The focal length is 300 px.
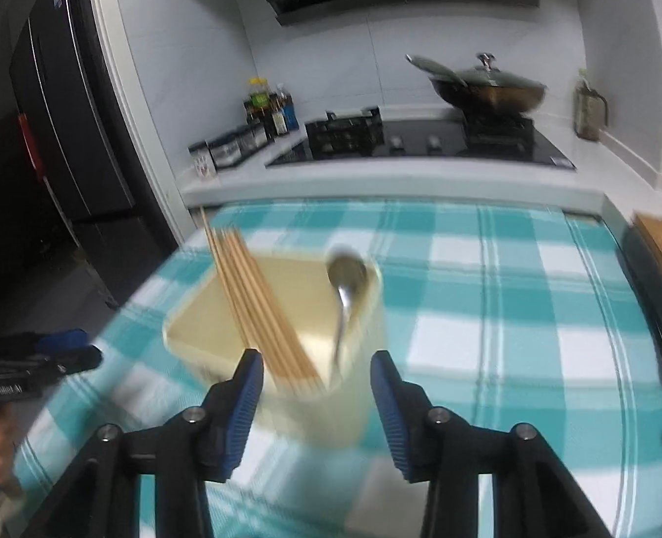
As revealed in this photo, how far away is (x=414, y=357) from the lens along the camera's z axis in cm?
30.1

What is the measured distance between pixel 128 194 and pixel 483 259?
37.91 inches

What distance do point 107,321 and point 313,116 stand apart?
1.88 m

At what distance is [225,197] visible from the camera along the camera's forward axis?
71.8 centimetres

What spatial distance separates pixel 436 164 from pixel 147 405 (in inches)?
25.09

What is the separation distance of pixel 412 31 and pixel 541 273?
35.49 inches

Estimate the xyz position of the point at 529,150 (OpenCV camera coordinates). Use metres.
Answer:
(0.467, -0.277, 0.556)

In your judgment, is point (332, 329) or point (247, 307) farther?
point (332, 329)

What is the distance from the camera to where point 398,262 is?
1.407ft

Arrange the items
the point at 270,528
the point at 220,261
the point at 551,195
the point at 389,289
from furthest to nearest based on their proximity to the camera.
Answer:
the point at 551,195 → the point at 389,289 → the point at 220,261 → the point at 270,528

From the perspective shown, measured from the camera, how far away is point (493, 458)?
6.5 cm

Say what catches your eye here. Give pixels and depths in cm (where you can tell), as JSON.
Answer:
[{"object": "black hob", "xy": [424, 143], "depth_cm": 65.7}, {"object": "holder", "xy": [315, 408], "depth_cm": 17.2}, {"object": "lidded wok", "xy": [488, 89], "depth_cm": 50.7}, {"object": "dark fridge", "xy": [75, 123]}]

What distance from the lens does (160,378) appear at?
0.33 meters

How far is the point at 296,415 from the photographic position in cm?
18.5

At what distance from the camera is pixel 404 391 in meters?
0.09

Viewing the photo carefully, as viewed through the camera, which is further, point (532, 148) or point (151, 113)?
point (151, 113)

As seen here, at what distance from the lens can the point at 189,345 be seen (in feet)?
0.80

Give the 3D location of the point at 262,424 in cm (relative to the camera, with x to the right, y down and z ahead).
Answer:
(-6.2, 14.3, 24.7)
